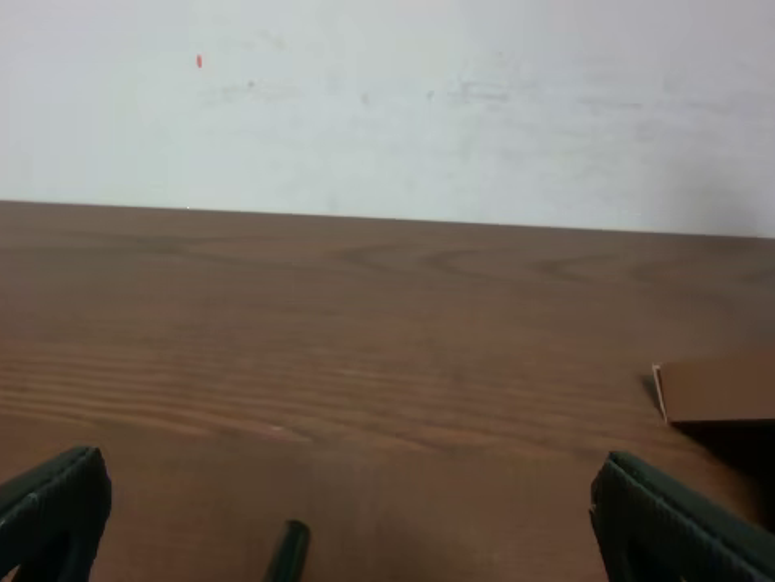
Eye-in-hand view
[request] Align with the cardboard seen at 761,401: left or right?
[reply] right
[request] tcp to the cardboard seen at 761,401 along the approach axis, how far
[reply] About 0.150m, forward only.
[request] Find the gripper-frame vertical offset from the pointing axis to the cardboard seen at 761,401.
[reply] You'd move 0.100m down.
